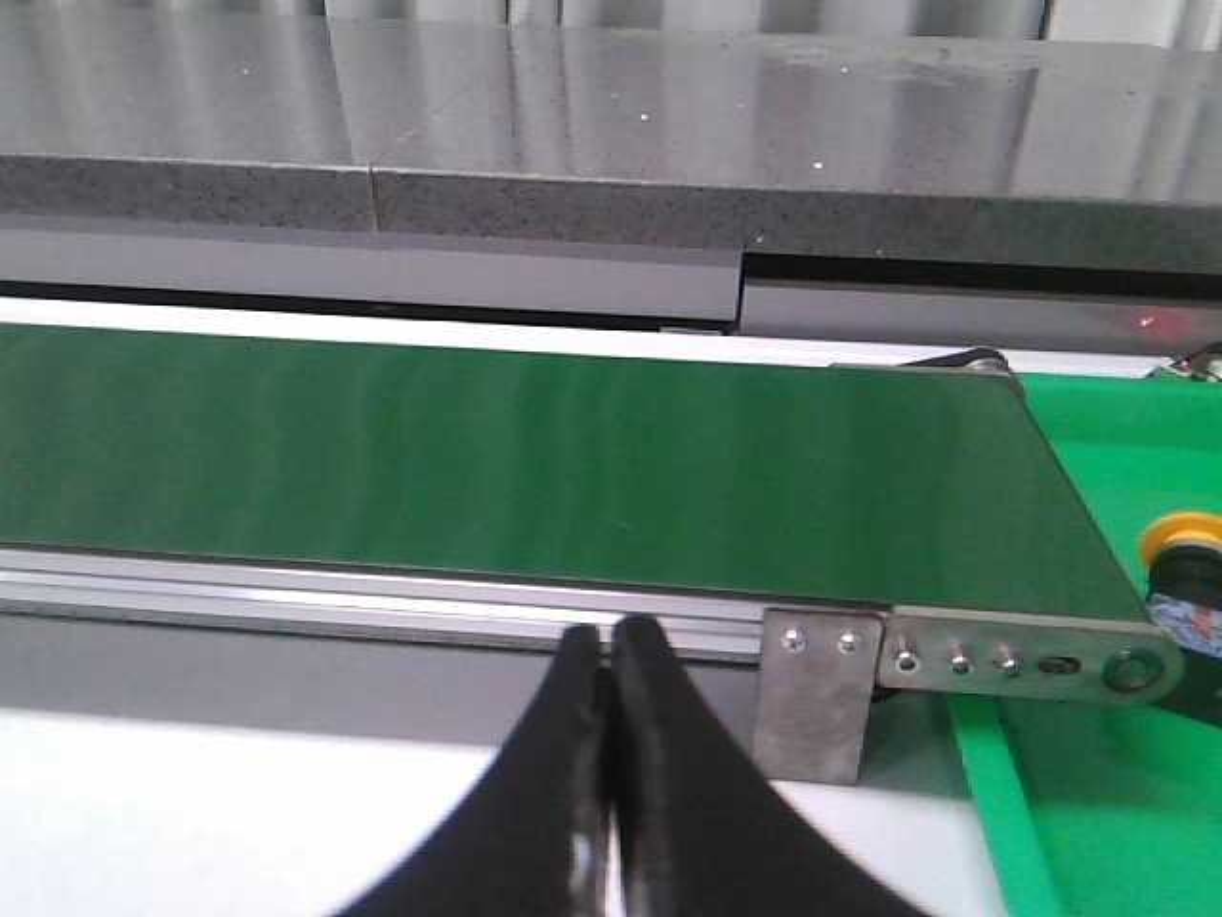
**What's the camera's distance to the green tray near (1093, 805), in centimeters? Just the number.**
29.6

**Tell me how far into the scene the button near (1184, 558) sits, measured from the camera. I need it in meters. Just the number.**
0.355

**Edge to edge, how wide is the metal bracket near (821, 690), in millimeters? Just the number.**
33

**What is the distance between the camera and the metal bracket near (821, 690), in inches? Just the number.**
11.3

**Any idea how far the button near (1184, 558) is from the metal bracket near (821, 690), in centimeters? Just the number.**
17.0

